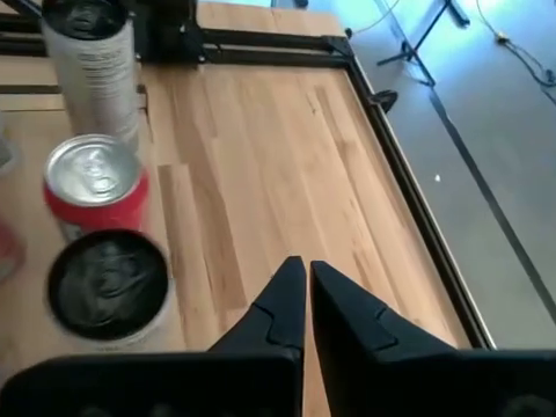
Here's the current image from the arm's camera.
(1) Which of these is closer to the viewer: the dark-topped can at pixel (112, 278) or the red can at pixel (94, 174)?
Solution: dark-topped can
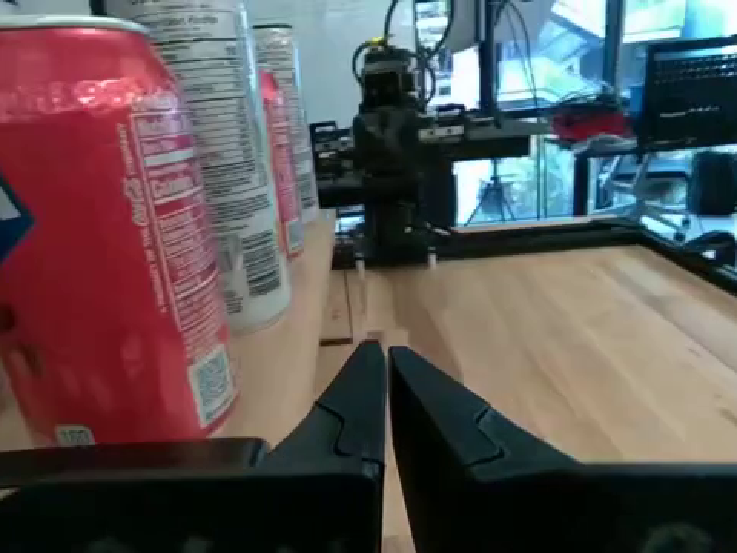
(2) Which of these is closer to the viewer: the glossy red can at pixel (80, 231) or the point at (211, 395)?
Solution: glossy red can at pixel (80, 231)
